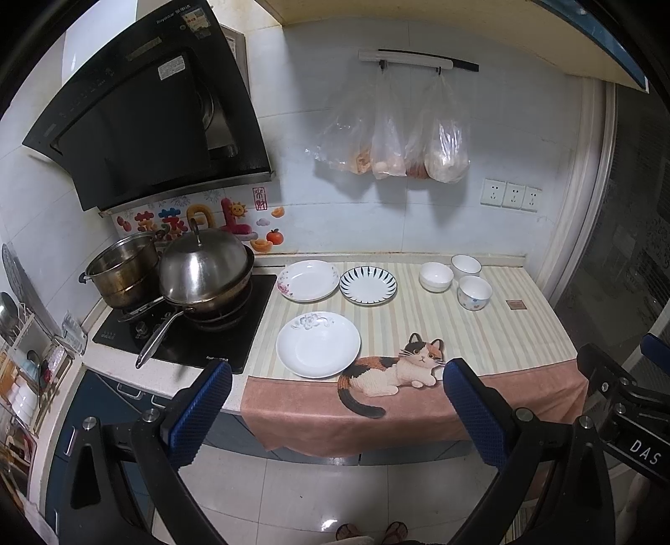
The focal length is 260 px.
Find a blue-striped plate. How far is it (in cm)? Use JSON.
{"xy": [366, 284], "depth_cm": 84.7}
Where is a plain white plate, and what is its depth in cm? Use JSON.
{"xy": [317, 345], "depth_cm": 66.5}
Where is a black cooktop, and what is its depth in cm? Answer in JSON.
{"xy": [184, 345], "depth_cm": 65.5}
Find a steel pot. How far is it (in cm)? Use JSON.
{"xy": [124, 271], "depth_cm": 61.6}
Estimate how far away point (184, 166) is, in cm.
50.0
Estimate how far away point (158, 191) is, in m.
0.691
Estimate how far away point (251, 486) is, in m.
0.915
